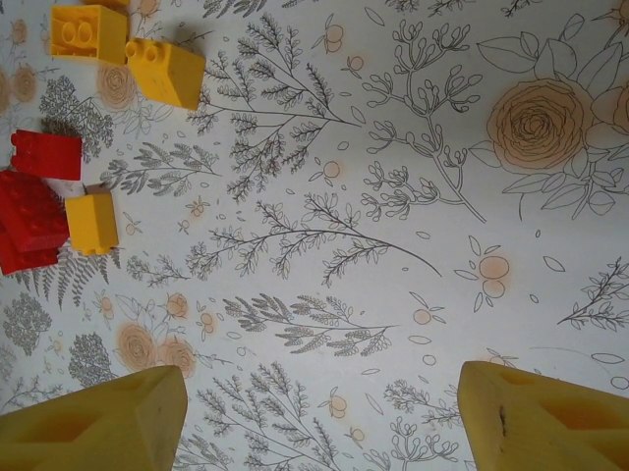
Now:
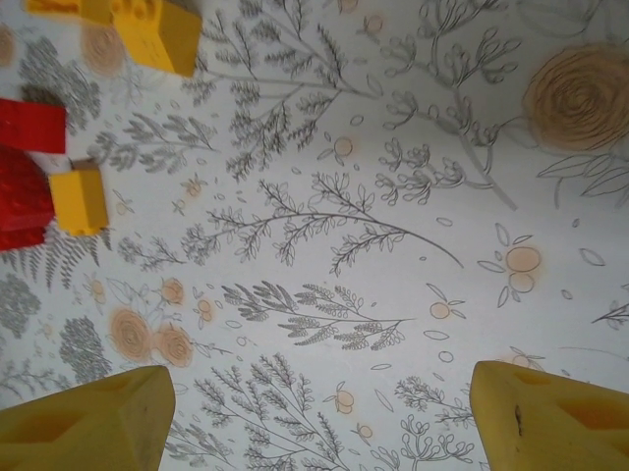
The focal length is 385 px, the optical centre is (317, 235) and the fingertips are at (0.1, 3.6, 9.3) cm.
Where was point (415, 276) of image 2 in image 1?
[398, 285]
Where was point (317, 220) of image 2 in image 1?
[310, 236]
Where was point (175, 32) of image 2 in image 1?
[182, 71]
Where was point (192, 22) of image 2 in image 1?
[197, 62]
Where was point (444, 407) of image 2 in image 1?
[430, 408]
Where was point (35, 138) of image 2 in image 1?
[53, 166]
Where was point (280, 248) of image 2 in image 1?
[276, 263]
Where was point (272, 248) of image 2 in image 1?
[269, 263]
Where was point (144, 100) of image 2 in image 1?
[153, 131]
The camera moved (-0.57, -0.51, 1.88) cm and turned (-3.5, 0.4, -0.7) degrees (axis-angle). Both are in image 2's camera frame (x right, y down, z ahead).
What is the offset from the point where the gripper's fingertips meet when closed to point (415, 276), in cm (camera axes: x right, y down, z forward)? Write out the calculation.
Match in image 1: (398, 285)
Lens distortion: small
Without the rotation = (398, 285) rotated by (3.5, -0.4, 0.7) degrees = (394, 262)
Shift in x = 394 - 415 = -21 px
Pixels from centre = 394 - 317 = 77 px
Depth = (focal length * move right - pixels from centre * move ahead) / shift = (385 * (-0.57) - 77 * 1.88) / (-21) = (-219.45 - 144.76) / (-21) = -364.21 / (-21) = 17.3 cm
Right of the camera = (x - centre x) * depth / focal length = (415 - 317) * 17.3 / 385 = 4.4 cm
Down from the camera = (y - centre y) * depth / focal length = (276 - 235) * 17.3 / 385 = 1.8 cm
Offset = (right, down, depth) - fingertips = (4.4, 1.8, 17.3) - (0.1, 3.6, 9.3) = (4.3, -1.8, 8.0) cm
Would closing now pinch that exact spot? no
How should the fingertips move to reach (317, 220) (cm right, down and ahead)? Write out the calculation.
Match in image 1: (310, 236)
Lens distortion: small
Without the rotation = (310, 236) rotated by (3.5, -0.4, 0.7) degrees = (307, 212)
Shift in x = 307 - 317 = -10 px
Pixels from centre = 307 - 317 = -10 px
Depth = (focal length * move right - pixels from centre * move ahead) / shift = (385 * (-0.57) - (-10) * 1.88) / (-10) = (-219.45 - (-18.8)) / (-10) = -200.65 / (-10) = 20.1 cm
Right of the camera = (x - centre x) * depth / focal length = (317 - 317) * 20.1 / 385 = 0.0 cm
Down from the camera = (y - centre y) * depth / focal length = (220 - 235) * 20.1 / 385 = -0.8 cm
Offset = (right, down, depth) - fingertips = (0.0, -0.8, 20.1) - (0.1, 3.6, 9.3) = (-0.1, -4.4, 10.8) cm
Would closing now pinch that exact spot? no
